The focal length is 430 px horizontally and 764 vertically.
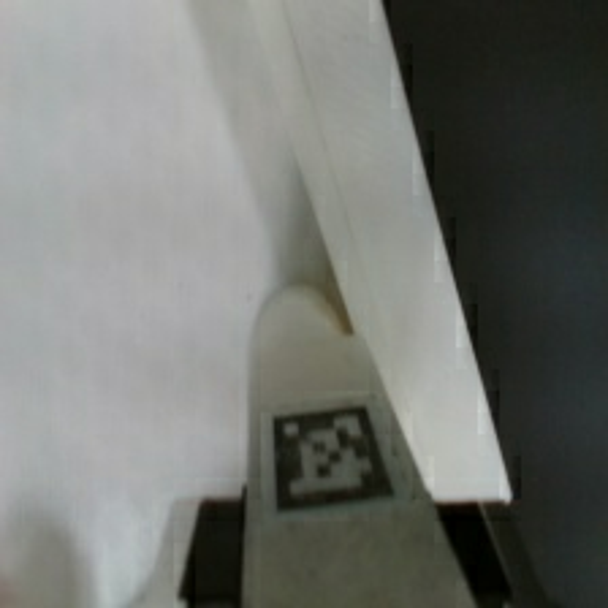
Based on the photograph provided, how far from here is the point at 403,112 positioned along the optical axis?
0.104 m

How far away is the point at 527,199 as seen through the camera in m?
0.142

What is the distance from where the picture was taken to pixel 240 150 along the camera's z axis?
12.6 cm

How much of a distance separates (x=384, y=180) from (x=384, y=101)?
0.011 m

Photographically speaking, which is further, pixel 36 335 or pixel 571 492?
pixel 571 492

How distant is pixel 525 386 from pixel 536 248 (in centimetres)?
2.8

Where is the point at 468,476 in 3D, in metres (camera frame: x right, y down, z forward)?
(0.046, 0.029, 0.124)

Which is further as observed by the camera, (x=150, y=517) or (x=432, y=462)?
(x=150, y=517)

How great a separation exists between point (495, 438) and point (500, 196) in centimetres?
4.6

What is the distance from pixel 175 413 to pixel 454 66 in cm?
10.7

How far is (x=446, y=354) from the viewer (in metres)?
0.117

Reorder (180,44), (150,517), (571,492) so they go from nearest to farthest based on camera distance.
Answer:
(180,44)
(150,517)
(571,492)

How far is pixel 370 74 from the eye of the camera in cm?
10.2

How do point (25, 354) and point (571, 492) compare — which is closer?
point (25, 354)

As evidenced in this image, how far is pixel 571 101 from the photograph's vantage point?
5.46 inches

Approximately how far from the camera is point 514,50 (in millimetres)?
134

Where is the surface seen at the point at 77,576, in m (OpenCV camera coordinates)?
(-0.077, 0.052, 0.143)

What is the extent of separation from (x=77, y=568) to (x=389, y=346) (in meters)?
0.111

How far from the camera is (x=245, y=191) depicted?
128 millimetres

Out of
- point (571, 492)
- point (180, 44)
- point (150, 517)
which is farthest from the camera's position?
point (571, 492)

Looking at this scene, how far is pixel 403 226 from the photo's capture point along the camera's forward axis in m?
0.109

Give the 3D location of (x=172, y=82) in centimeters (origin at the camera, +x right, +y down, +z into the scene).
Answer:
(-3.8, -3.4, 12.1)

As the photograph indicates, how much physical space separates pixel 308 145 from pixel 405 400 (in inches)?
1.87
